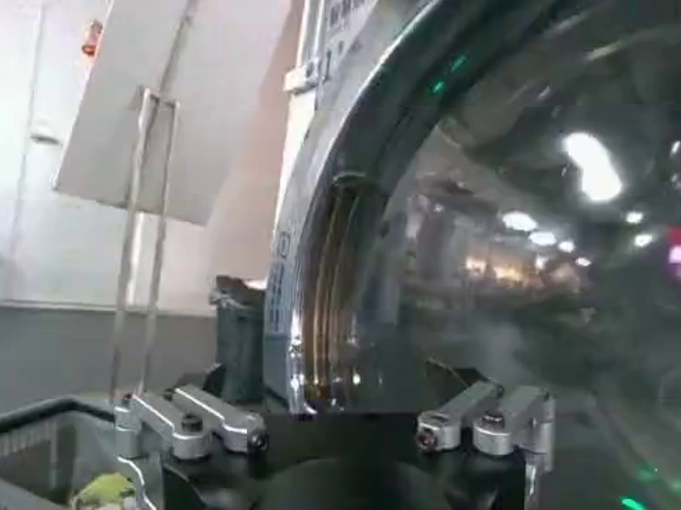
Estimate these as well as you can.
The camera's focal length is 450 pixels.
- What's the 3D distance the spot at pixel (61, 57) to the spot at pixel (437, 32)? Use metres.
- 3.40 meters
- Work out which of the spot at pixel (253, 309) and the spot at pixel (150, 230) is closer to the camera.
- The spot at pixel (253, 309)
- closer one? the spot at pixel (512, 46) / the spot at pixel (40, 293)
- The spot at pixel (512, 46)
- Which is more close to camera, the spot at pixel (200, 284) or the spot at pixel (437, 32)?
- The spot at pixel (437, 32)
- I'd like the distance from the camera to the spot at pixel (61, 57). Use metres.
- 2.85 meters
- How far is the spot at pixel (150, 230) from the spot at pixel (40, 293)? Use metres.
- 0.82 meters
